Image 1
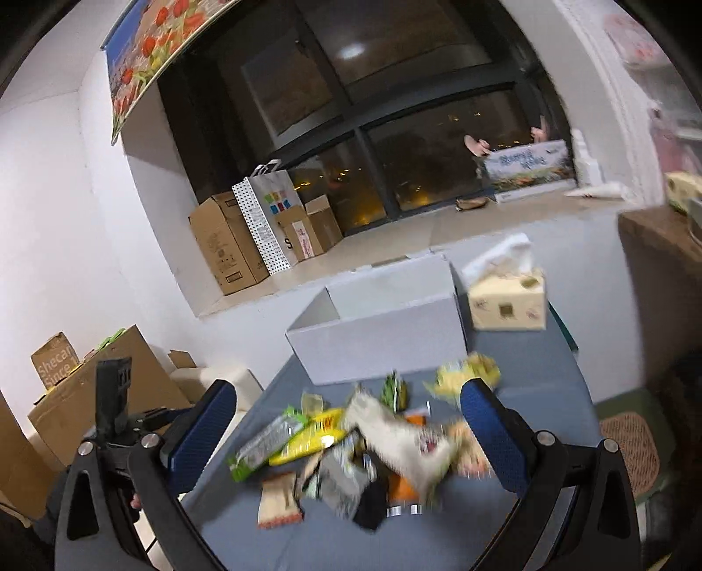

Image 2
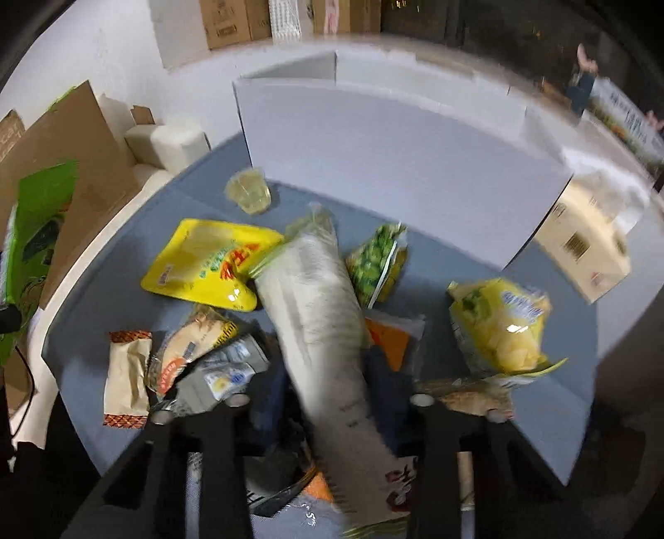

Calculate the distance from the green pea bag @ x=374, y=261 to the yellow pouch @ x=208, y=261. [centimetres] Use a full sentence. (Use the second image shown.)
The straight-line distance between the green pea bag @ x=374, y=261 and the yellow pouch @ x=208, y=261 is 12.4 cm.
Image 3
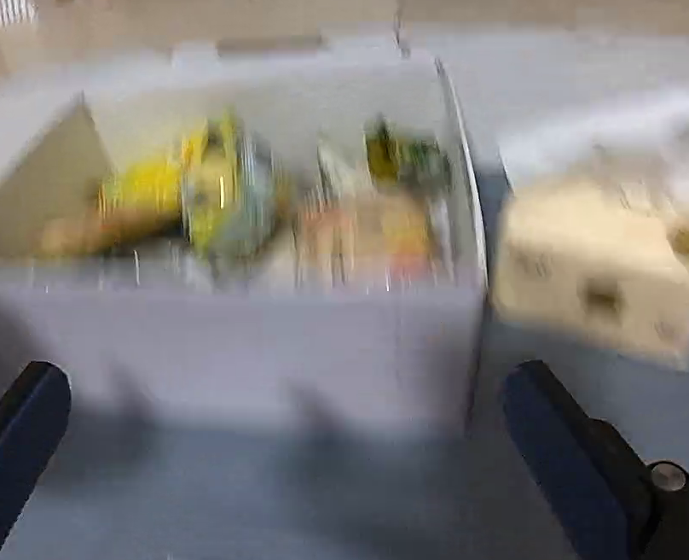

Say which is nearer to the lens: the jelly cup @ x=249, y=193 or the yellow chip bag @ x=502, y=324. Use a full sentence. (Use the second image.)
Of the jelly cup @ x=249, y=193 and the yellow chip bag @ x=502, y=324, the shallower in depth is the yellow chip bag.
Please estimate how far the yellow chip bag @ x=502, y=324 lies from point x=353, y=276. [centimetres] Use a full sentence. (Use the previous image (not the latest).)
Taking depth into account, the yellow chip bag @ x=502, y=324 and point x=353, y=276 are 9.6 cm apart.
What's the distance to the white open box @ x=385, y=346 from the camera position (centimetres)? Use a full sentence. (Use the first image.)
Looking through the camera, the white open box @ x=385, y=346 is about 40.6 cm away.
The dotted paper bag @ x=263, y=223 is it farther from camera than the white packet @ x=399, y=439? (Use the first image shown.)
yes
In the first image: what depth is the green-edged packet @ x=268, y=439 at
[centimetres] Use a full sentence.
Seen from the camera, the green-edged packet @ x=268, y=439 lies at a depth of 36.7 cm.
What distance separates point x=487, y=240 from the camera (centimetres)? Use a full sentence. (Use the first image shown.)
From the lens, point x=487, y=240 is about 48.5 cm away.
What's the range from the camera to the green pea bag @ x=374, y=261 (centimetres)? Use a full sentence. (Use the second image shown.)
The green pea bag @ x=374, y=261 lies at roughly 16.2 cm from the camera.
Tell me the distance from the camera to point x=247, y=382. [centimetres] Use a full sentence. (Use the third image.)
The camera sees point x=247, y=382 at a depth of 24.9 cm.
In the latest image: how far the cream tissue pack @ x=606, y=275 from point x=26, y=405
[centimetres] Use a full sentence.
The estimated distance from point x=26, y=405 to the cream tissue pack @ x=606, y=275 is 26.2 cm.
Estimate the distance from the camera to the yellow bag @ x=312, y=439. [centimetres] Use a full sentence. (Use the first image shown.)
The camera depth at the yellow bag @ x=312, y=439 is 34.0 cm.
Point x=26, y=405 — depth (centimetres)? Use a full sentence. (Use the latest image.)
Point x=26, y=405 lies at roughly 8.1 cm from the camera.
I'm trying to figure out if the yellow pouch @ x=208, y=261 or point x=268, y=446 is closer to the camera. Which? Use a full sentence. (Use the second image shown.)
Depth-wise, of the yellow pouch @ x=208, y=261 and point x=268, y=446, the nearer is point x=268, y=446.
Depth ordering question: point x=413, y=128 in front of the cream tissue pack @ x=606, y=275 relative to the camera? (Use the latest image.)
no
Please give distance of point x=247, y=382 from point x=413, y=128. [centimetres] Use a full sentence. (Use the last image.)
The distance from point x=247, y=382 to point x=413, y=128 is 21.4 cm.
